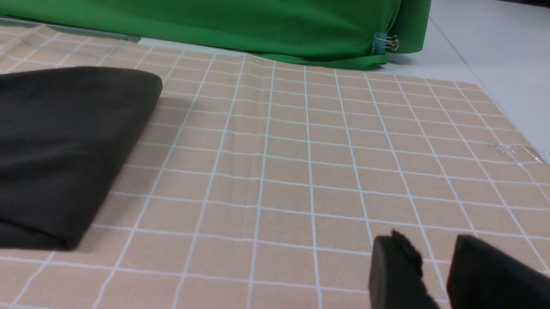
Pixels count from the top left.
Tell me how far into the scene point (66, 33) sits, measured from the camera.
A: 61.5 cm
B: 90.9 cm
A
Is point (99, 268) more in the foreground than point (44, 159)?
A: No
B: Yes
B
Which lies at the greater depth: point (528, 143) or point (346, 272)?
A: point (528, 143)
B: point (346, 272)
A
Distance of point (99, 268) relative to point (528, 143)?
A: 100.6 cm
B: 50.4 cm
B
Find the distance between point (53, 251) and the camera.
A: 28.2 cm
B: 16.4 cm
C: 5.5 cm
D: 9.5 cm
A
